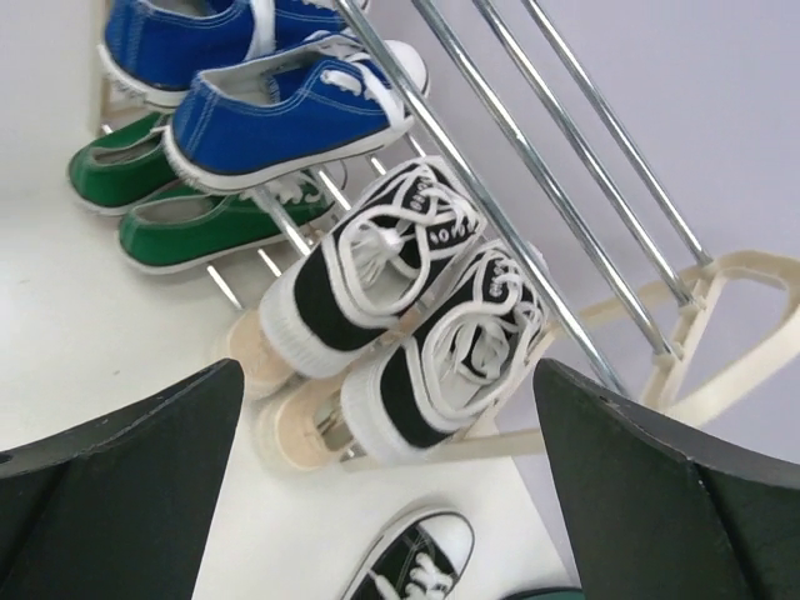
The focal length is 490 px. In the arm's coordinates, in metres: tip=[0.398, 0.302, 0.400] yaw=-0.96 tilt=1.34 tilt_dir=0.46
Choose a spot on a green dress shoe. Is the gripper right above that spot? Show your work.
Green dress shoe: at (118, 171)
Spot straight below the gripper: (161, 470)
Error right in the picture ≈ -0.094 m
Error up in the picture ≈ 0.229 m
Picture right, in the arm's axes = (cos(yaw), sin(yaw)) = (cos(-0.96), sin(-0.96)) = (0.574, -0.819)
Picture up, in the arm's axes = (-sin(yaw), cos(yaw)) = (0.819, 0.574)
Move = error right × picture right + error up × picture up = -0.094 × (0.574, -0.819) + 0.229 × (0.819, 0.574) = (0.134, 0.208) m
Target = tip + move = (0.398, 0.302) + (0.134, 0.208) = (0.532, 0.510) m
Distance to move = √(0.134² + 0.208²) = 0.247 m
Lined up (within 0.02 m)? 0.247 ≥ 0.02, so no
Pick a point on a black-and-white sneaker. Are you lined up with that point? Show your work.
Black-and-white sneaker: at (426, 386)
Spot straight below the gripper: (161, 470)
Error right in the picture ≈ 0.095 m
Error up in the picture ≈ 0.033 m
Picture right, in the arm's axes = (cos(yaw), sin(yaw)) = (cos(-0.96), sin(-0.96)) = (0.574, -0.819)
Picture up, in the arm's axes = (-sin(yaw), cos(yaw)) = (0.819, 0.574)
Move = error right × picture right + error up × picture up = 0.095 × (0.574, -0.819) + 0.033 × (0.819, 0.574) = (0.082, -0.059) m
Target = tip + move = (0.398, 0.302) + (0.082, -0.059) = (0.480, 0.243) m
Distance to move = √(0.082² + (-0.059)²) = 0.101 m
Lined up (within 0.02 m)? 0.101 ≥ 0.02, so no
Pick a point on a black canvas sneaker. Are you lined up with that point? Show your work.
Black canvas sneaker: at (413, 228)
Spot straight below the gripper: (161, 470)
Error right in the picture ≈ 0.086 m
Error up in the picture ≈ 0.140 m
Picture right, in the arm's axes = (cos(yaw), sin(yaw)) = (cos(-0.96), sin(-0.96)) = (0.574, -0.819)
Picture up, in the arm's axes = (-sin(yaw), cos(yaw)) = (0.819, 0.574)
Move = error right × picture right + error up × picture up = 0.086 × (0.574, -0.819) + 0.140 × (0.819, 0.574) = (0.164, 0.010) m
Target = tip + move = (0.398, 0.302) + (0.164, 0.010) = (0.562, 0.312) m
Distance to move = √(0.164² + 0.010²) = 0.164 m
Lined up (within 0.02 m)? 0.164 ≥ 0.02, so no
